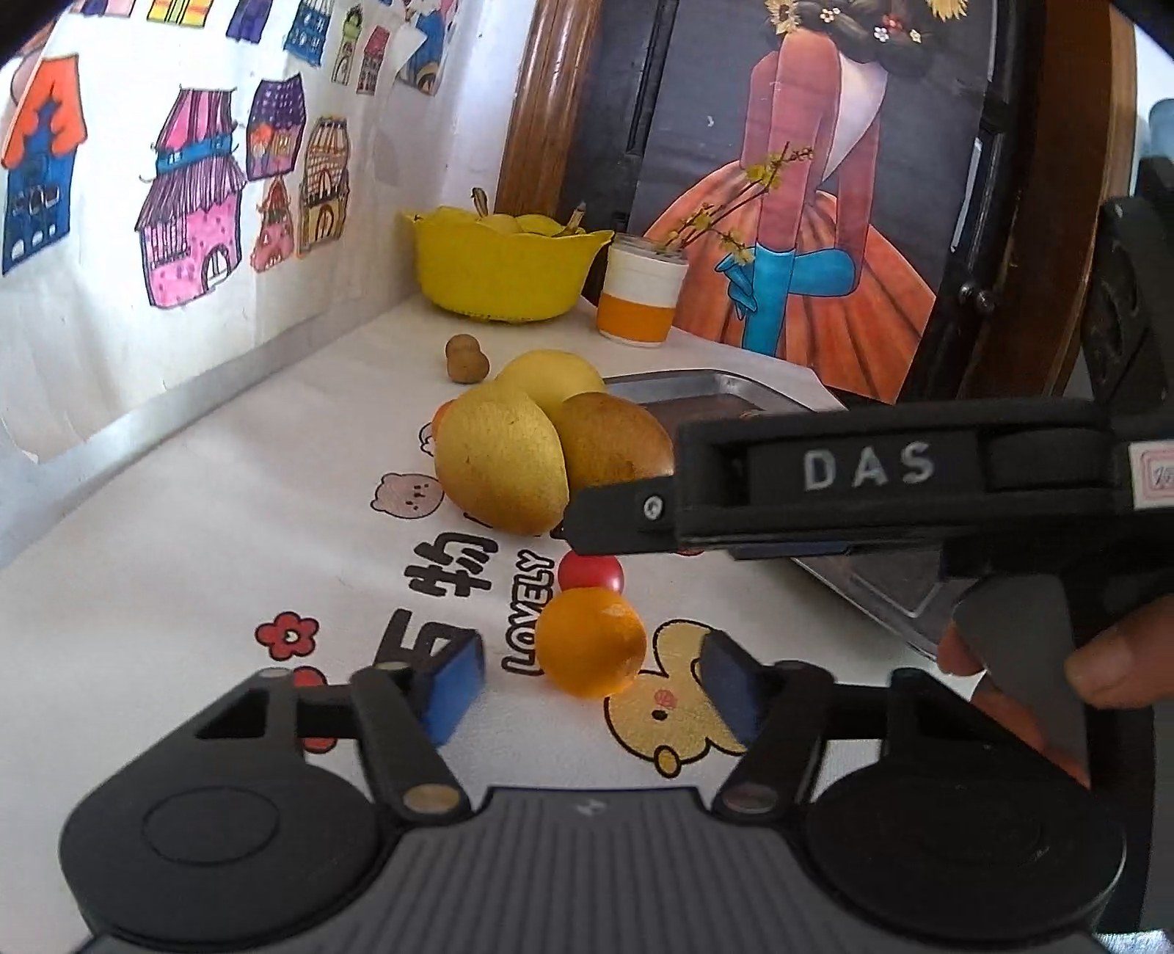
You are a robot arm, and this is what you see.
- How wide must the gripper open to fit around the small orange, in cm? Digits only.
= 3.3
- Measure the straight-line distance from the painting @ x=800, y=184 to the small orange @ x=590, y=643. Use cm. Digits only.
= 88.0
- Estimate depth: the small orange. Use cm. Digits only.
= 15.0
